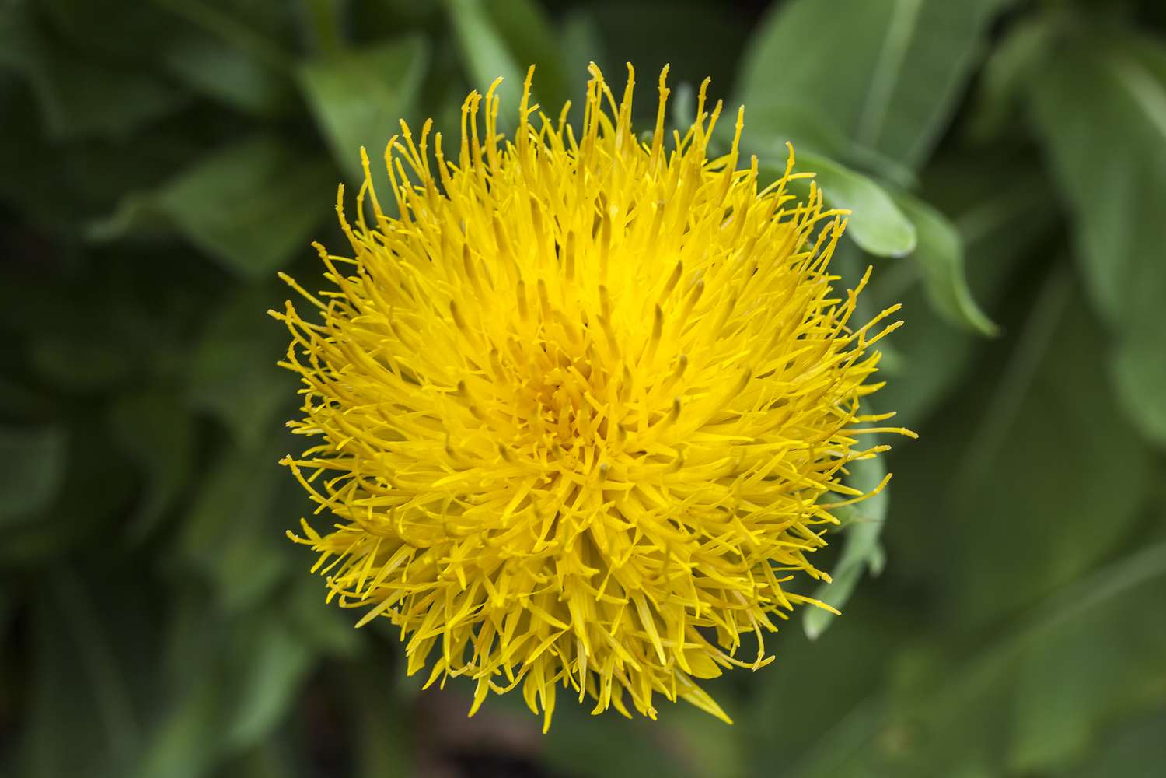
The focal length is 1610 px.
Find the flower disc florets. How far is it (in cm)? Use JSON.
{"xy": [578, 401], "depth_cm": 19.2}
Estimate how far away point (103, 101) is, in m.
0.279
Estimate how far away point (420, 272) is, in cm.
19.5
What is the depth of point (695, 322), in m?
0.193
